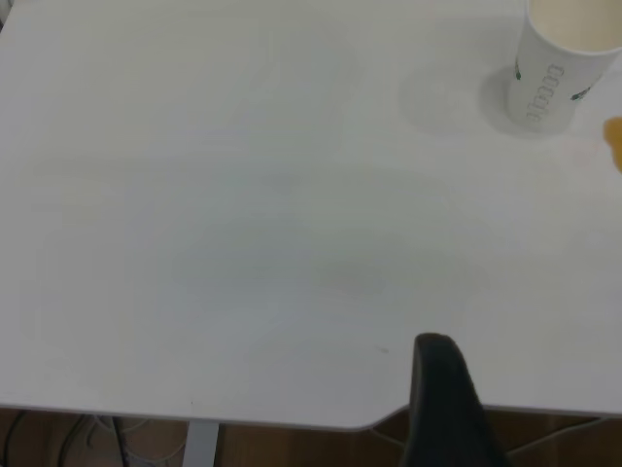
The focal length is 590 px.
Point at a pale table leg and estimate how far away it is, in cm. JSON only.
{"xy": [199, 452], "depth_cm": 119.3}
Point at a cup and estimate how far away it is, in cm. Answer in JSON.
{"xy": [570, 39], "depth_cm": 50.6}
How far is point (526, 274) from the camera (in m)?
0.491
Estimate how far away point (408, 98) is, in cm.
57.4
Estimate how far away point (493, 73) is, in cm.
58.6
